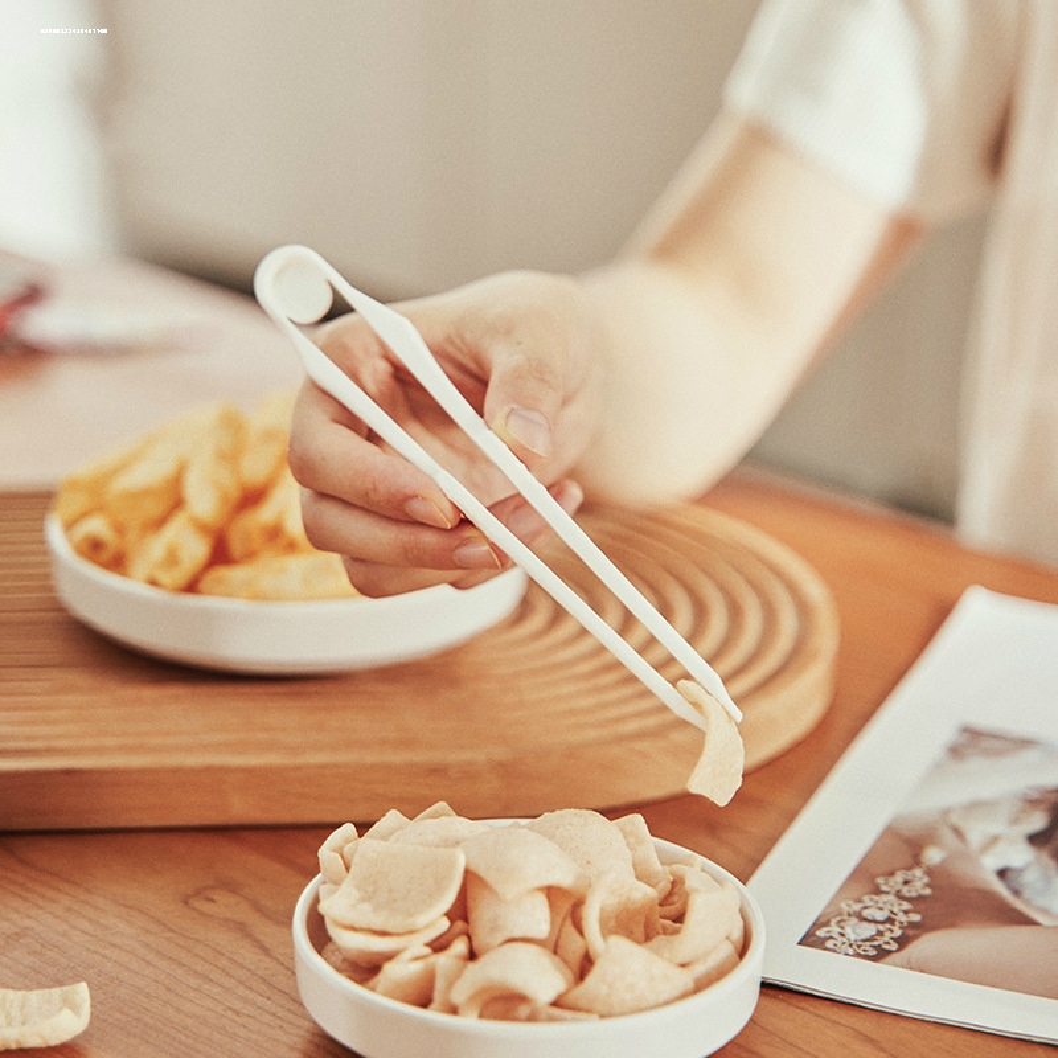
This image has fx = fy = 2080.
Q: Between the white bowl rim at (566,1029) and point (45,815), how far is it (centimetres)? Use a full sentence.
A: The straight-line distance between point (45,815) and the white bowl rim at (566,1029) is 20.9 centimeters.
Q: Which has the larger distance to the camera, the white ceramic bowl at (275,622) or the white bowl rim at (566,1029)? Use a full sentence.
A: In this photo, of the white ceramic bowl at (275,622) and the white bowl rim at (566,1029), the more distant one is the white ceramic bowl.
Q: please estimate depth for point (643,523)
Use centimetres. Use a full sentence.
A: The distance between the lens and point (643,523) is 83.6 centimeters.
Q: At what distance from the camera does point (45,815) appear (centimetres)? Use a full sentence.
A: From where the picture was taken, point (45,815) is about 61.3 centimeters away.
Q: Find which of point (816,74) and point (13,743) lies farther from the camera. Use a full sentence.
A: Between point (816,74) and point (13,743), the object deeper in the scene is point (816,74).
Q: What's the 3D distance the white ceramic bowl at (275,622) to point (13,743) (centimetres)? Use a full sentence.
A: The 3D distance between the white ceramic bowl at (275,622) and point (13,743) comes to 8.9 centimeters.
